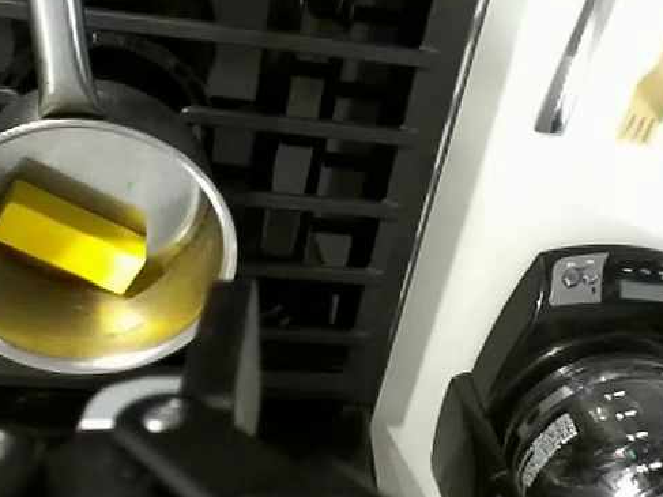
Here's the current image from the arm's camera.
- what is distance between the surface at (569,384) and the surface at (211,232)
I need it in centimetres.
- 29.0 cm
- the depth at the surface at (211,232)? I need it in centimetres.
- 54.9 cm
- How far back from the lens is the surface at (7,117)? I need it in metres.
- 0.498 m
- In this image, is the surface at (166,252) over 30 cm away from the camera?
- yes
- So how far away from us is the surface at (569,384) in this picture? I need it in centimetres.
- 69.2 cm
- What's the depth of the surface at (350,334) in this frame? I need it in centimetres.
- 67.1 cm
